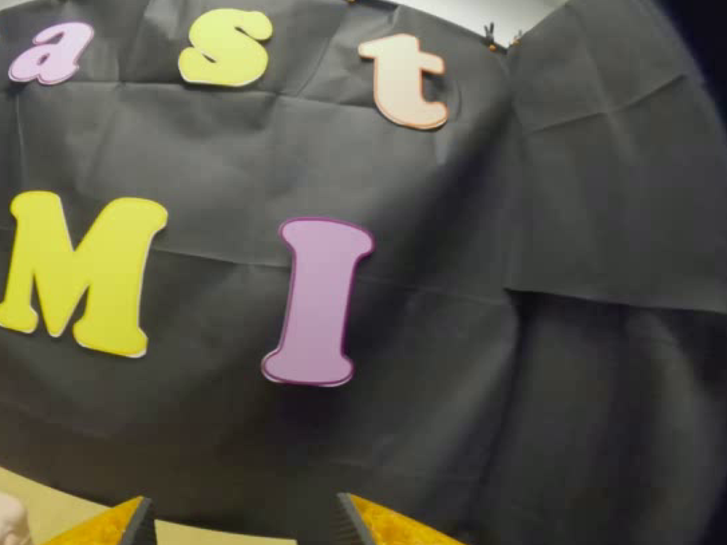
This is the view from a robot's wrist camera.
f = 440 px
- Could you estimate how far the spot at (402, 193) is from the camera, in mm? Answer in a sentence.
- The distance from the camera to the spot at (402, 193) is 790 millimeters.
- What distance is the spot at (332, 276) from the camera at, in mm? Answer in a sentence.
- The spot at (332, 276) is at a depth of 718 millimeters.
- So how far is the spot at (568, 178) from the spot at (321, 454), in mm? Answer in a sentence.
- Between the spot at (568, 178) and the spot at (321, 454), the distance is 777 millimeters.
- Please give distance of the spot at (332, 276) from the spot at (208, 376). Give it in mm. Answer in a sentence.
- A straight line from the spot at (332, 276) to the spot at (208, 376) would be 288 millimeters long.
- depth from camera for the spot at (208, 376)
Give it in mm. Answer in a sentence.
- The distance from the camera to the spot at (208, 376) is 655 millimeters.
